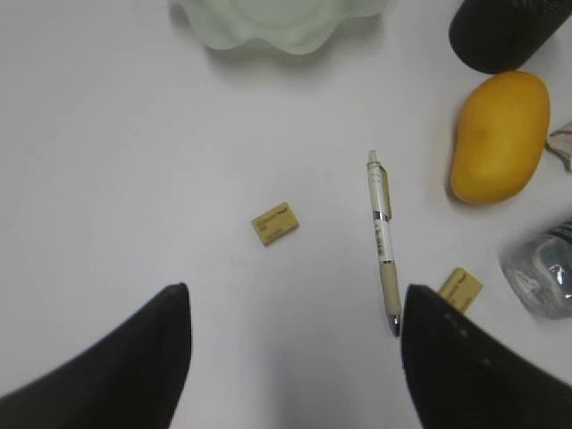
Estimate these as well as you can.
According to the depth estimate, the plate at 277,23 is 39.5 centimeters from the camera.
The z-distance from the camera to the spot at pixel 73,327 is 32.1 centimeters.
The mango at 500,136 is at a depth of 32.0 centimeters.
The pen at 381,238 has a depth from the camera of 33.9 centimeters.
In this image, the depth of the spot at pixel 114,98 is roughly 37.6 centimeters.
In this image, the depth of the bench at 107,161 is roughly 35.9 centimeters.
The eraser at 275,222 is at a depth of 33.7 centimeters.
